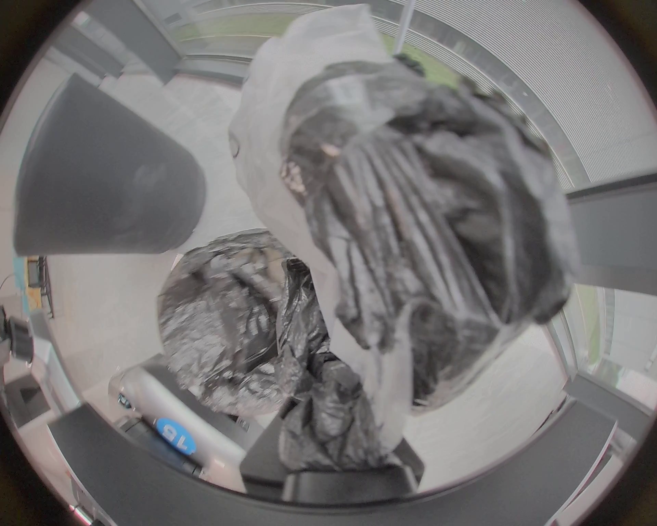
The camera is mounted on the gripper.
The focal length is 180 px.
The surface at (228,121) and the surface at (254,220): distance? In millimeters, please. 345mm
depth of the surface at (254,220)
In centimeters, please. About 41.0cm from the camera.
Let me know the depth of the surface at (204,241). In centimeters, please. Somewhere near 42.4cm.
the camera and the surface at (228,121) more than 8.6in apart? Yep.
